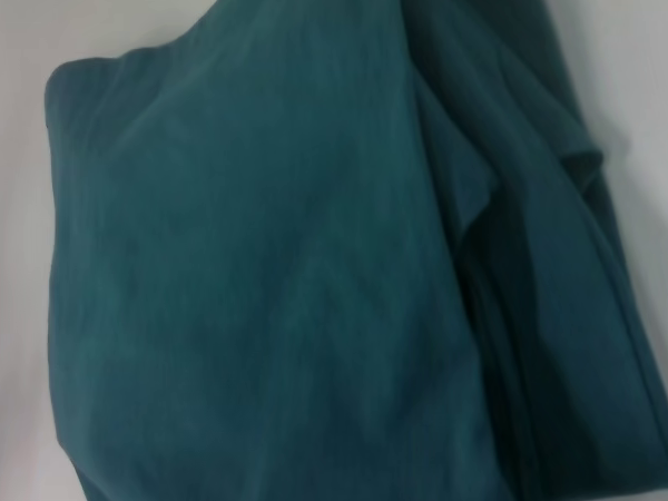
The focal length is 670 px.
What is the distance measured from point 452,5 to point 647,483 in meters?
0.171

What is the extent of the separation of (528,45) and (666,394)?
0.412 ft

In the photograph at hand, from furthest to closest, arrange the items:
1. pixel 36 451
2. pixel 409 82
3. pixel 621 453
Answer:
1. pixel 36 451
2. pixel 409 82
3. pixel 621 453

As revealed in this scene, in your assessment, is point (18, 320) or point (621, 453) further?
point (18, 320)

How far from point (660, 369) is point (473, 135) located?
0.315ft

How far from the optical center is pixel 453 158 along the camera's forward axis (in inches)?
9.13

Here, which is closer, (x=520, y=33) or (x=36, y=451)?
(x=520, y=33)

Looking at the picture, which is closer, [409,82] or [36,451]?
[409,82]

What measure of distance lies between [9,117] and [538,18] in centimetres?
37.0

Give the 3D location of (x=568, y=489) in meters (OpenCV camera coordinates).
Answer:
(0.073, 0.074, 0.211)

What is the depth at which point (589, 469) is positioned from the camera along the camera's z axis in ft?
0.685

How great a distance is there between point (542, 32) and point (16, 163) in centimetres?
35.3

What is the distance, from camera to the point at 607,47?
22.6cm

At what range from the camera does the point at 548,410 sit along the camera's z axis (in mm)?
217

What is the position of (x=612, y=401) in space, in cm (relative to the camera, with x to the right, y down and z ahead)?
(8.5, 4.6, 20.7)

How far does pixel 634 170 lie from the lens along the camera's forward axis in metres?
0.214

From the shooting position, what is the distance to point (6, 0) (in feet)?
1.625

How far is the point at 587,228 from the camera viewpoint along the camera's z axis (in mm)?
219

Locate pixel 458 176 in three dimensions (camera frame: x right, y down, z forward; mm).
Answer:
(42, -25, 231)

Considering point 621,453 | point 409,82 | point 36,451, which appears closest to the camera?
point 621,453

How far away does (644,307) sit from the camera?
8.17 inches

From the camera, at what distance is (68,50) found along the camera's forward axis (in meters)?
0.431

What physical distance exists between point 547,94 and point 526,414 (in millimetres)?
108
